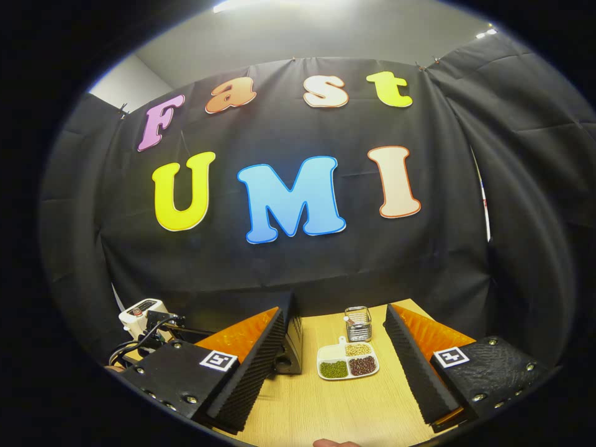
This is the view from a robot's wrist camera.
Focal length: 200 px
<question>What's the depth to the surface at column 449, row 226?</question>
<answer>Around 25.9 inches</answer>
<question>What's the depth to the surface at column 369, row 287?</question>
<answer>Around 27.0 inches</answer>
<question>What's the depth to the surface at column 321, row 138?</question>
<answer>Around 28.6 inches</answer>
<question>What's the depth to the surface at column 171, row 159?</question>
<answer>Around 28.6 inches</answer>
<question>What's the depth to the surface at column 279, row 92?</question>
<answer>Around 29.2 inches</answer>
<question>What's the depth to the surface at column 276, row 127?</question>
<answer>Around 28.7 inches</answer>
